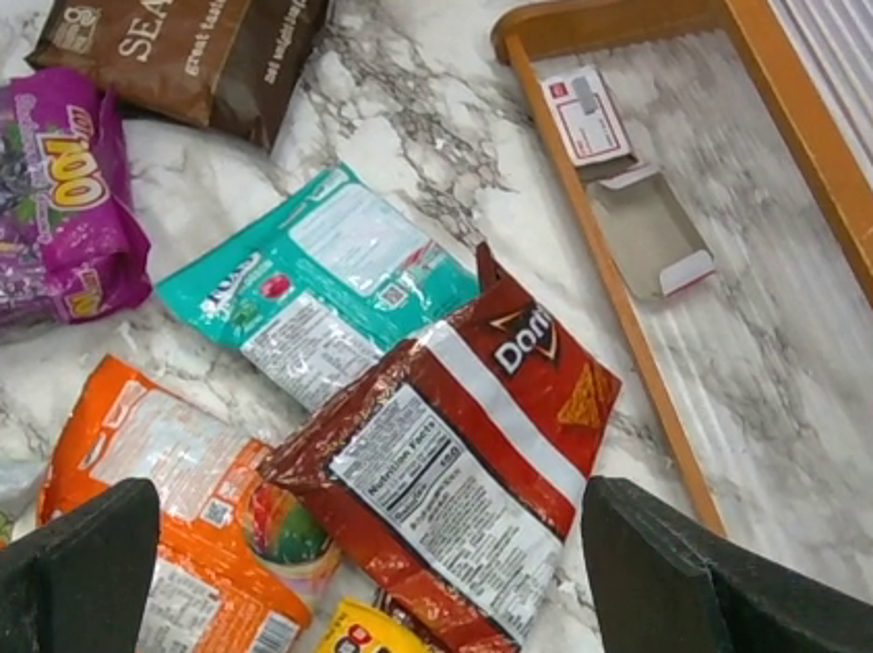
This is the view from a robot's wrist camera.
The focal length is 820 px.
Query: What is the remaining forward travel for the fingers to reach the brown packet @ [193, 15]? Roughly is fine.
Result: About 16 inches.
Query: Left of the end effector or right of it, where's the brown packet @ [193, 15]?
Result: Should be left.
